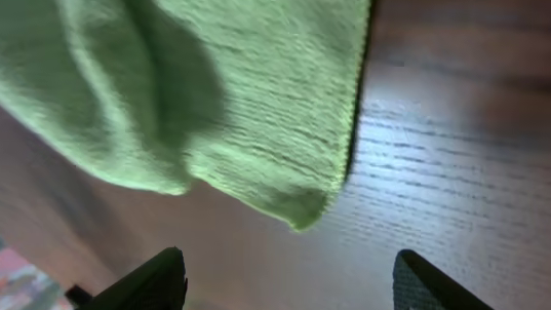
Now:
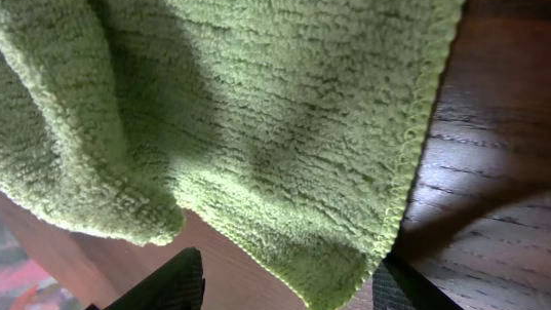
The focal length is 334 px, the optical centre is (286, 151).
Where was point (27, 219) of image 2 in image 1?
[17, 203]
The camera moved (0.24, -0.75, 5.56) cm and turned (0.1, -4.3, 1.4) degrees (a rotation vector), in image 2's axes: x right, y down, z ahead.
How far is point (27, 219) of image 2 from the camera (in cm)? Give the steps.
Match in image 1: (17, 203)
Lens distortion: small
Corrected for the turn = (17, 203) rotated by (-0.1, 4.3, -1.4) degrees = (57, 207)
Disparity in x = 57 - 27 = 30 px
Pixels from centre = 57 - 286 = -229 px
Depth = (focal length · move right - pixels from centre · move ahead) / disparity = (334 · 0.24 - (-229) · 5.56) / 30 = (80.16 - (-1273.24)) / 30 = 1353.4 / 30 = 45.1 cm
